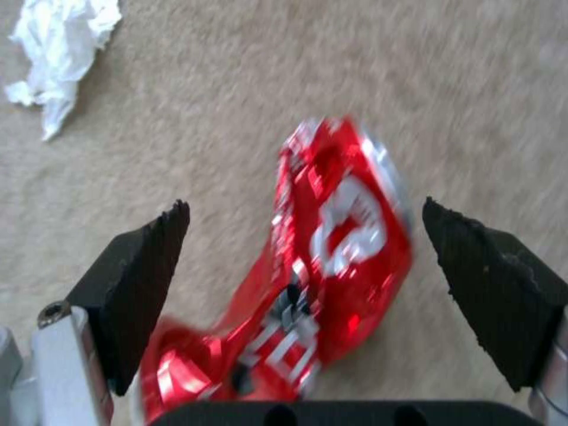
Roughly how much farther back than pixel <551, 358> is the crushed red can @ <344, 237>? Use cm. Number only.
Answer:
4.9
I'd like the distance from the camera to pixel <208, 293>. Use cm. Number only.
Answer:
16.3
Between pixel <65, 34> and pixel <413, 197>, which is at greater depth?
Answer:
pixel <65, 34>
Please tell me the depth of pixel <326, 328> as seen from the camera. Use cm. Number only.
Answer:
12.5
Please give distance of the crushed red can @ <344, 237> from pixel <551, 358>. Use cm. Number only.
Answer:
6.7
